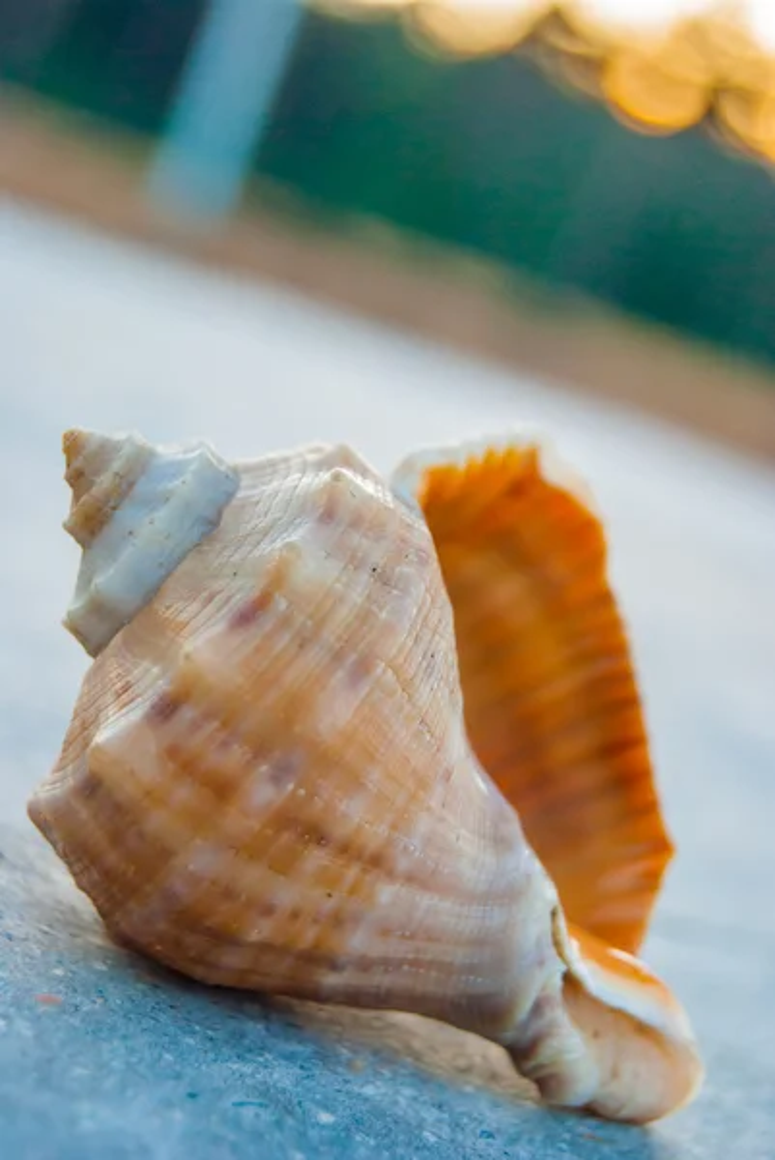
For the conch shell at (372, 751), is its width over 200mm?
No.

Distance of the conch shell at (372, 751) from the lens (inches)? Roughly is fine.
9

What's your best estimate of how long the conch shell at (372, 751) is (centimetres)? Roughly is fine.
10

